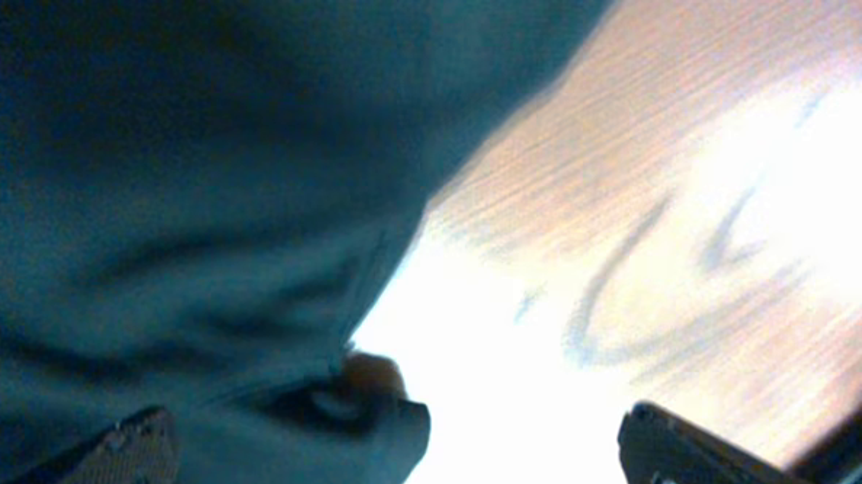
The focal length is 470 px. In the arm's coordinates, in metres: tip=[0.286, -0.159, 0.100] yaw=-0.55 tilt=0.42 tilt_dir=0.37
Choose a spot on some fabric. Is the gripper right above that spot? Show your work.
Fabric: at (198, 151)
Where the gripper would land: (330, 309)
Gap right in the picture ≈ -0.050 m
Gap up in the picture ≈ 0.063 m
Picture right, in the arm's axes = (cos(yaw), sin(yaw)) = (cos(-0.55), sin(-0.55)) = (0.853, -0.523)
Picture up, in the arm's axes = (-sin(yaw), cos(yaw)) = (0.523, 0.853)
Move = gap right * picture right + gap up * picture up = -0.050 * (0.853, -0.523) + 0.063 * (0.523, 0.853) = (-0.010, 0.080) m
Target = tip + move = (0.286, -0.159) + (-0.010, 0.080) = (0.276, -0.079) m
Length of the move = sqrt((-0.010)^2 + 0.080^2) = 0.081 m
Lined up (within 0.02 m)? 0.081 >= 0.02, so no
